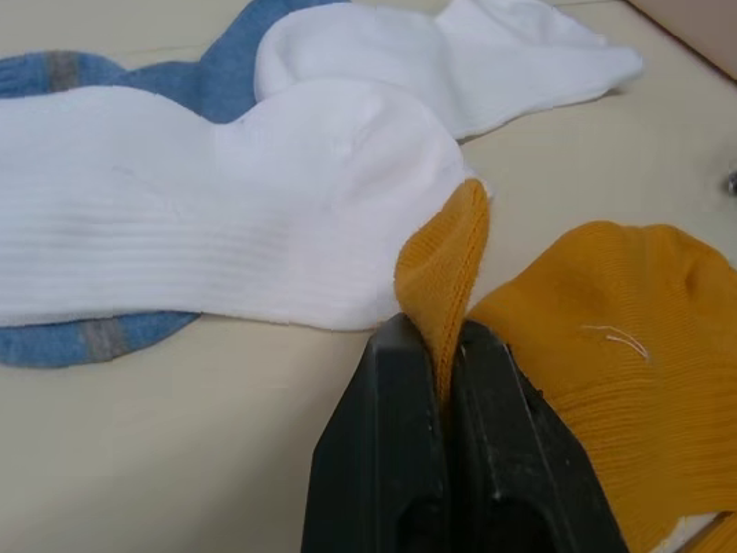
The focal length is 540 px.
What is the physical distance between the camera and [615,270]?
0.139m

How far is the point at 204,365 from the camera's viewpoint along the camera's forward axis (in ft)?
0.461

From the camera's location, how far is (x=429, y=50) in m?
0.240

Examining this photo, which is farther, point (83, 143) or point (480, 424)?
point (83, 143)

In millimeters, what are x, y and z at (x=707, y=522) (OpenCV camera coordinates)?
(73, 53, 114)

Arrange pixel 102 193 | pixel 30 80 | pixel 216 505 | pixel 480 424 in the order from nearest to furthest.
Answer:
1. pixel 480 424
2. pixel 216 505
3. pixel 102 193
4. pixel 30 80

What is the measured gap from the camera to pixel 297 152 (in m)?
0.180

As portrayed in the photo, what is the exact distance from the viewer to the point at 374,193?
17.7 centimetres

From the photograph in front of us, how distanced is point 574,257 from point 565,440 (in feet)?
0.287

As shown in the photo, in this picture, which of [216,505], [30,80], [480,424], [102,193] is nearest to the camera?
[480,424]

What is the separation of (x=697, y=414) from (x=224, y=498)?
0.110 meters

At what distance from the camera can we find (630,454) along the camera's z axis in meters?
0.110

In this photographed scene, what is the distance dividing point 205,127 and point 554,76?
17.2 centimetres

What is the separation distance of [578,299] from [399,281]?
0.191ft

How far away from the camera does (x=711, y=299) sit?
0.151 meters

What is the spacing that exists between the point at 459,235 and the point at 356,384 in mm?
29

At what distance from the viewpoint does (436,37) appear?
0.253 metres

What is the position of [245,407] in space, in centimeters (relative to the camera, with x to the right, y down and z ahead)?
(-3.1, 3.3, 13.7)

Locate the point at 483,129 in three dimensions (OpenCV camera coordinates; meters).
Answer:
(0.048, -0.062, 0.227)

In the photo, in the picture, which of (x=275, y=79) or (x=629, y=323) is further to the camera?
(x=275, y=79)

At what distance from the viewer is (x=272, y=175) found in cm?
17.4

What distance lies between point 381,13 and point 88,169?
15.3 cm
